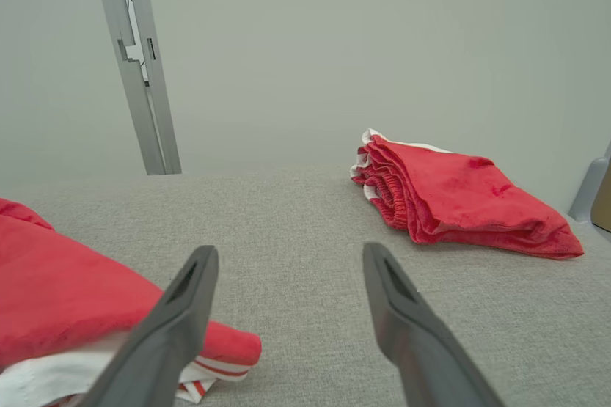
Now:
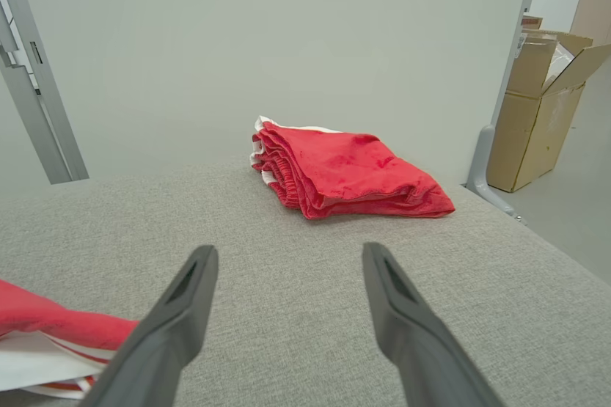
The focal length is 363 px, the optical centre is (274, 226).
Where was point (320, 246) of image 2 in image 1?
[429, 274]
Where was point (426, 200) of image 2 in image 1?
[552, 239]
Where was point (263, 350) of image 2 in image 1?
[370, 380]
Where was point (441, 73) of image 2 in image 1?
[556, 96]
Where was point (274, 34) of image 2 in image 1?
[379, 44]
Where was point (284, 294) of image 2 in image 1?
hidden
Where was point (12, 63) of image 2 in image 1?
[129, 57]
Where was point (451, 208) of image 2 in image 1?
[579, 251]
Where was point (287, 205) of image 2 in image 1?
[392, 225]
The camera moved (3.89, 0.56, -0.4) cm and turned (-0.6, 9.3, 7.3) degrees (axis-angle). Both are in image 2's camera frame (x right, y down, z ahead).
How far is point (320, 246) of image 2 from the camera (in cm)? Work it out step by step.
Same point in image 1: (429, 274)
Lens distortion: small
Without the rotation = (429, 274) rotated by (0.6, -9.3, -7.3) degrees = (368, 252)
Shift in x = 368 - 320 = 48 px
Pixels from centre = 368 - 274 = 94 px
Depth = (focal length · move right - pixels from centre · move ahead) / shift = (363 · 3.89 - 94 · (-0.4)) / 48 = (1412.07 - (-37.6)) / 48 = 1449.67 / 48 = 30.2 cm
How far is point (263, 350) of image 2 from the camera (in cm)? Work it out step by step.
Same point in image 1: (370, 380)
Lens distortion: small
Without the rotation = (370, 380) rotated by (0.6, -9.3, -7.3) degrees = (327, 361)
Shift in x = 327 - 263 = 64 px
Pixels from centre = 327 - 274 = 53 px
Depth = (focal length · move right - pixels from centre · move ahead) / shift = (363 · 3.89 - 53 · (-0.4)) / 64 = (1412.07 - (-21.2)) / 64 = 1433.27 / 64 = 22.4 cm
